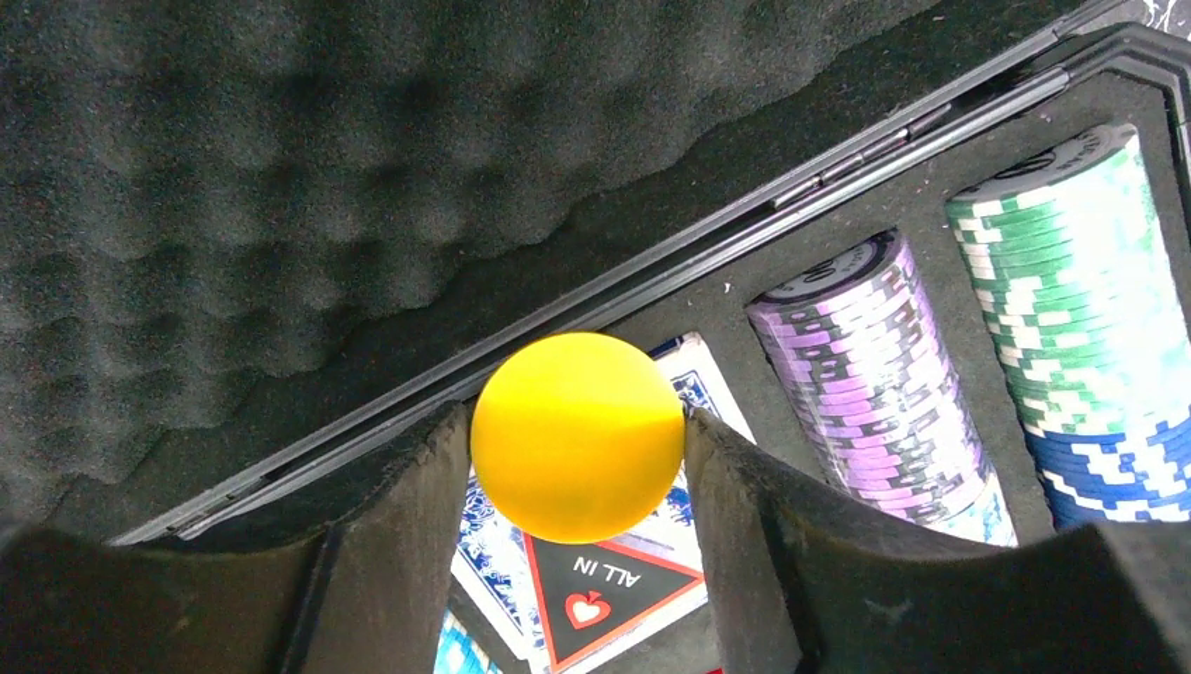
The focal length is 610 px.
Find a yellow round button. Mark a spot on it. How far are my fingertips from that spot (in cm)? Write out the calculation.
Where the fingertips would meet: at (574, 415), depth ≈ 14.9 cm
Yellow round button: at (576, 424), depth ≈ 13.6 cm
Ahead = object depth - fingertip depth = 13.6 - 14.9 = -1.3 cm
Right of the fingertips ≈ 0.1 cm
Down from the fingertips ≈ 0.1 cm
Total distance = sqrt(ahead^2 + right^2 + down^2) = sqrt((-1.3)^2 + 0.1^2 + 0.1^2) = 1.3 cm
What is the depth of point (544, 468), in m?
0.138
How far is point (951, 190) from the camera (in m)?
0.138
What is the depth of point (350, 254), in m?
0.134
